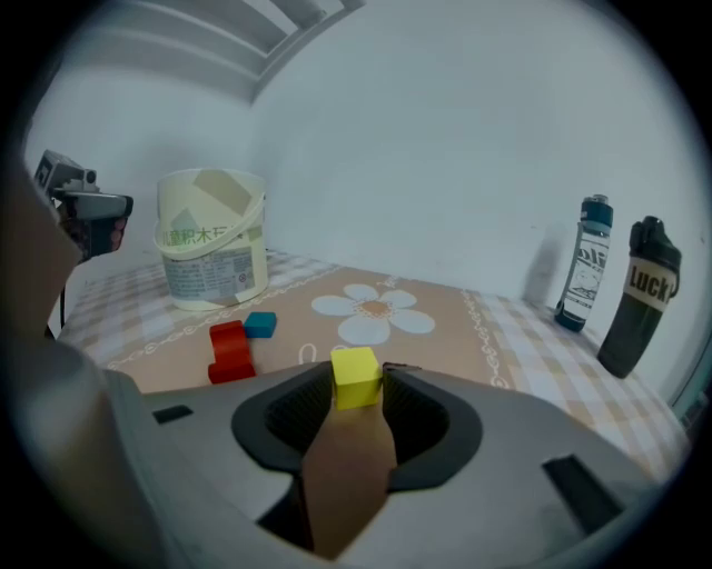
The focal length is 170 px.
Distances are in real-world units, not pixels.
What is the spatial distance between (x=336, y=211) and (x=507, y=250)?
0.451 m

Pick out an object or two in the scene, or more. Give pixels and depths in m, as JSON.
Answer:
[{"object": "floral tablecloth", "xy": [466, 322], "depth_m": 0.220}, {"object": "yellow block", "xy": [356, 378], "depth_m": 0.111}, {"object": "red block", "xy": [228, 352], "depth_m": 0.111}, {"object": "cream bucket", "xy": [213, 256], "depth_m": 0.174}]

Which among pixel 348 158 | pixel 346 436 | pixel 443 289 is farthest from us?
pixel 348 158

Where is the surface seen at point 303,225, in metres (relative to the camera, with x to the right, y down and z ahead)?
(-0.177, -0.184, 0.511)

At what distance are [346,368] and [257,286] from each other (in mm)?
209

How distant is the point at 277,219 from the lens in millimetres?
551

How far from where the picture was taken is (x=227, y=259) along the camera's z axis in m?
0.190

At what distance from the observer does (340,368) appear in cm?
11.7

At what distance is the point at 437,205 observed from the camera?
0.351m

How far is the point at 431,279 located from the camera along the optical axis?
39.5cm

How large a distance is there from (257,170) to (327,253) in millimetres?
476

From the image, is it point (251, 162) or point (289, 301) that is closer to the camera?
point (289, 301)

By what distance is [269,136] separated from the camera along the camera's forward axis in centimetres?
47.6

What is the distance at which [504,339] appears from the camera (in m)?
0.178

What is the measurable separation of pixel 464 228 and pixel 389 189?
202 millimetres

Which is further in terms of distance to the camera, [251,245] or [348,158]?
[348,158]

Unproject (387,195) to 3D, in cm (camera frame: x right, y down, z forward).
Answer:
(7.4, -21.8, 38.8)

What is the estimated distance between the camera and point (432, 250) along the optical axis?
0.383 m
